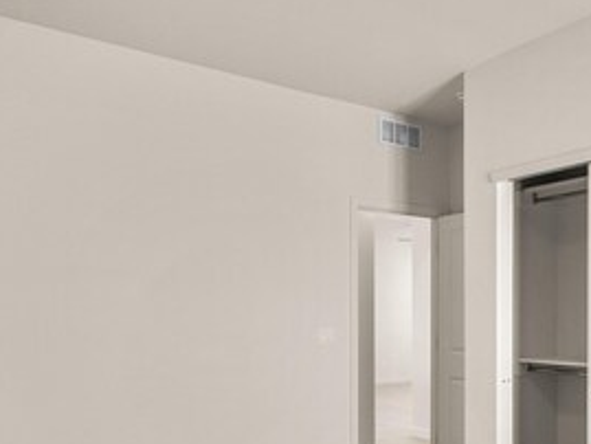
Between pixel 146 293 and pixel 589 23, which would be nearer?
pixel 589 23

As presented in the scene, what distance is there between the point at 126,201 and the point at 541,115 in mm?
2319

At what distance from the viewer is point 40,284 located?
3.60m

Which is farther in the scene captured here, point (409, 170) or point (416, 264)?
point (416, 264)

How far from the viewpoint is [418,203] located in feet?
15.9

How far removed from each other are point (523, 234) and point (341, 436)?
6.10ft

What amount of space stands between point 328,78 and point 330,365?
1882mm

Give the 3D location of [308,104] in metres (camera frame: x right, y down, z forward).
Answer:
(0.13, -0.77, 4.50)

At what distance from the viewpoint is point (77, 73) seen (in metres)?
3.84

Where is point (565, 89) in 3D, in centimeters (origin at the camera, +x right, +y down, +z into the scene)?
(138, -68, 315)

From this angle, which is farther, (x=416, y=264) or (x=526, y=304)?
(x=416, y=264)

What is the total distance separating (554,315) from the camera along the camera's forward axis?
394 cm

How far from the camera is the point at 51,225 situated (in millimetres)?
3668

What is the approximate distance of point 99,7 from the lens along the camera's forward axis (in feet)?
11.5

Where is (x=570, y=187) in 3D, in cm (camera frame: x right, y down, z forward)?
(166, -22, 365)

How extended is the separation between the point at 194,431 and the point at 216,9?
2306mm

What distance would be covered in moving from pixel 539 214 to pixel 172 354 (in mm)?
2434

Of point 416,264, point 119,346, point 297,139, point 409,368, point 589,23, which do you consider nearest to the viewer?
point 589,23

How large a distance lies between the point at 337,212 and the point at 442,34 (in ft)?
4.93

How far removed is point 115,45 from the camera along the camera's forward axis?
3.96 metres

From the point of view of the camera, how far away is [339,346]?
14.4ft

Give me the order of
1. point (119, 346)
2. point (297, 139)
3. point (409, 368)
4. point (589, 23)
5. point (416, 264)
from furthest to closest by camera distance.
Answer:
point (409, 368) > point (416, 264) > point (297, 139) > point (119, 346) > point (589, 23)

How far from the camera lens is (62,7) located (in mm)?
3540
